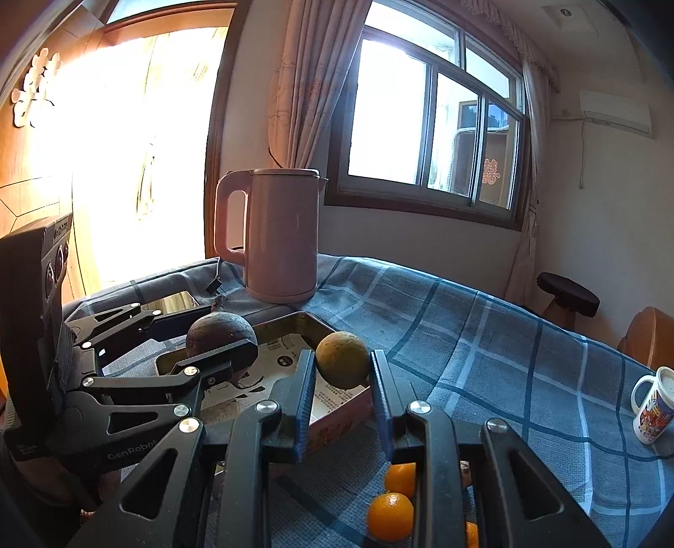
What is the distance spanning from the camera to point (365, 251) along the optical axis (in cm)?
134.3

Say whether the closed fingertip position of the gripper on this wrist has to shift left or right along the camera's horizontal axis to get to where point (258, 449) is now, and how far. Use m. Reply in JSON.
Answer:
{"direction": "left", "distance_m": 0.024}

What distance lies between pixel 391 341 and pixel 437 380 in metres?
0.094

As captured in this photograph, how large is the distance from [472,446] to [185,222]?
4.183 feet

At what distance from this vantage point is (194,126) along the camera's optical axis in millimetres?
844

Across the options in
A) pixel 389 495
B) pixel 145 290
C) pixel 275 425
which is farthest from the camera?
pixel 145 290

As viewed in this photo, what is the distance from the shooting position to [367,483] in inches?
6.65

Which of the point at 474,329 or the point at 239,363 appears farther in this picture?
the point at 474,329

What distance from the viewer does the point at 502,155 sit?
163.6 cm

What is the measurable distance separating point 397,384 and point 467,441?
0.037m

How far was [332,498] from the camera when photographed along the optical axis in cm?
15.3

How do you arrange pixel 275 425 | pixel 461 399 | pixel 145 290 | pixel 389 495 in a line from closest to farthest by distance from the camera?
1. pixel 275 425
2. pixel 389 495
3. pixel 461 399
4. pixel 145 290

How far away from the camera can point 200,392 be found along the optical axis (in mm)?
108

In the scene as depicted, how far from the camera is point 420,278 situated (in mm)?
459

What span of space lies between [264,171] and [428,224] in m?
1.268

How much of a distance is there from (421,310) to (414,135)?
1.313 m

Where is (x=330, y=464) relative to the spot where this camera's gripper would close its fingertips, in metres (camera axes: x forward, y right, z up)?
(0.055, -0.009, -0.111)

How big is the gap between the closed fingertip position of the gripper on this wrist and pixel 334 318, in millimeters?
269

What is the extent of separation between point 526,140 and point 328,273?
2.290 m

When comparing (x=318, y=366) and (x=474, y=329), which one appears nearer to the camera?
(x=318, y=366)

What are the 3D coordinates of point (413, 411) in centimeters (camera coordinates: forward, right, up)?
(7.4, 2.4, -3.9)

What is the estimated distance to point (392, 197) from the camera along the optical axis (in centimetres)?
130.9

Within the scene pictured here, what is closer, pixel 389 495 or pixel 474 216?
pixel 389 495

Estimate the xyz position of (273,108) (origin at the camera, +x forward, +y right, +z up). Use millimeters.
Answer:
(845, -274, 744)

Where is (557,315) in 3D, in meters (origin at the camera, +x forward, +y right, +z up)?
(1.433, 1.640, -0.192)

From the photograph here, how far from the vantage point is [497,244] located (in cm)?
178.9

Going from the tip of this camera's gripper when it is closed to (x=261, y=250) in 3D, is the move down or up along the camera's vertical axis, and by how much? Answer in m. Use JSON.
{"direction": "up", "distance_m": 0.103}
